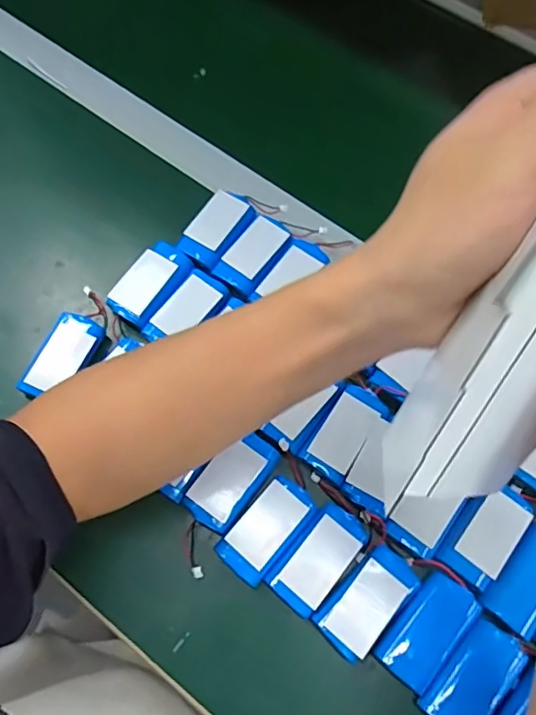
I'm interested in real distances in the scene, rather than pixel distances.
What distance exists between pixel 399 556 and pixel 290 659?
96 mm

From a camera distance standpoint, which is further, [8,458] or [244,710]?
[244,710]

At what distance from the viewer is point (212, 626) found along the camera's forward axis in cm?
35.9

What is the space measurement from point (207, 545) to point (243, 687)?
8.8 centimetres

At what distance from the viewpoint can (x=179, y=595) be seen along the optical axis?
1.184 ft

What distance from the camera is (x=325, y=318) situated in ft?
0.801

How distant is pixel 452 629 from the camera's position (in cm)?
34.7

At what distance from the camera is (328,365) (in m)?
0.258

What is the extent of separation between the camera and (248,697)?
1.134ft

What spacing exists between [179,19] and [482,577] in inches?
26.02

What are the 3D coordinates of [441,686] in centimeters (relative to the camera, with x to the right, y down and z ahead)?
(10.5, 19.9, 33.6)

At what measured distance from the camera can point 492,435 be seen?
22.9cm

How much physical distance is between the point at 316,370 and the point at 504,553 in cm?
19.7

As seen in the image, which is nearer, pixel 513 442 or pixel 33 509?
pixel 513 442

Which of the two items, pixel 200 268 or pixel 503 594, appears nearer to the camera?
pixel 503 594

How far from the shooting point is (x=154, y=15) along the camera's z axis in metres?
0.641

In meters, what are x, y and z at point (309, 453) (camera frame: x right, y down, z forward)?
(0.028, 0.066, 0.382)

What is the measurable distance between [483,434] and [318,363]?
0.077m

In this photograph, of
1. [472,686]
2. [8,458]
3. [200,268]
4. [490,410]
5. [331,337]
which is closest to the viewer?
[490,410]

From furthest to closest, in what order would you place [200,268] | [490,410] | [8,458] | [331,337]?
[200,268]
[8,458]
[331,337]
[490,410]

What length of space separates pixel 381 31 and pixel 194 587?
0.703m

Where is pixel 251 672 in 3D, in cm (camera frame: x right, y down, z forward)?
(-1.0, 20.0, 35.1)

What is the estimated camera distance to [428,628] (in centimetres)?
34.7
